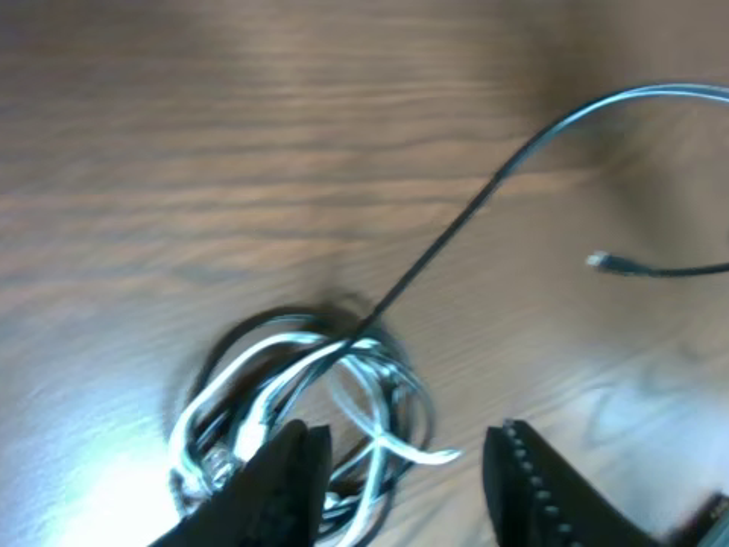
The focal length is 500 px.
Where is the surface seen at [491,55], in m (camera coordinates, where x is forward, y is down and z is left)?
(0.335, -0.151, -0.088)

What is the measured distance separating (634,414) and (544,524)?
1.472 ft

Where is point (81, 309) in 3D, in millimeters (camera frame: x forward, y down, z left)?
(222, 15, 121)

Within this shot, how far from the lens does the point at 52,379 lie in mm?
218

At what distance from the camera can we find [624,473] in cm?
43.4

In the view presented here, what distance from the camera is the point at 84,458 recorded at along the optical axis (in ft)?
0.73

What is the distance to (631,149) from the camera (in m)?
0.42

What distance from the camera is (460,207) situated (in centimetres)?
32.6

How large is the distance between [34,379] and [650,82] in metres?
0.51

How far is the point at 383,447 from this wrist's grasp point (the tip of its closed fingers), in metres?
0.21

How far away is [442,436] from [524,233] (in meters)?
0.16

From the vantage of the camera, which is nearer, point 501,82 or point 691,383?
point 501,82

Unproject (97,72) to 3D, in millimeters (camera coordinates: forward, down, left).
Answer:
(222, -87, 114)

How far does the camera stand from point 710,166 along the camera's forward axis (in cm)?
50.0

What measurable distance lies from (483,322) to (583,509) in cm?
28.5

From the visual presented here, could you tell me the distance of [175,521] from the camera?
0.797 ft

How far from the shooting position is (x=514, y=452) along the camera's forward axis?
0.08 meters

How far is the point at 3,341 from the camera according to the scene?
0.21 m

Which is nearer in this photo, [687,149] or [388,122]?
[388,122]

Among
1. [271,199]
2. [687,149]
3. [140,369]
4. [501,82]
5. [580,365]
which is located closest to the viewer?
[140,369]

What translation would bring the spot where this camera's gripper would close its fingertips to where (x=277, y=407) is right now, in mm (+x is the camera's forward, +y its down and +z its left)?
(164, 35, 52)

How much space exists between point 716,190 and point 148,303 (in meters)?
0.57

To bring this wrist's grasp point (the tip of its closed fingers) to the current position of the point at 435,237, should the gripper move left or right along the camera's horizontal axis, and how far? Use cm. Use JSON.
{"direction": "right", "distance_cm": 3.8}

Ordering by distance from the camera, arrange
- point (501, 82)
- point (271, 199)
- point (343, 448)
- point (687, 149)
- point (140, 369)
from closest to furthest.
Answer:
1. point (140, 369)
2. point (271, 199)
3. point (343, 448)
4. point (501, 82)
5. point (687, 149)

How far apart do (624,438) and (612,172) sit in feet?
0.80

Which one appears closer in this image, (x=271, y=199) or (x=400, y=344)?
(x=271, y=199)

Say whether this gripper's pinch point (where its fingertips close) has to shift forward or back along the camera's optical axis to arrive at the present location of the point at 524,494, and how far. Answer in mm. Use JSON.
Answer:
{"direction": "back", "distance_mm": 22}
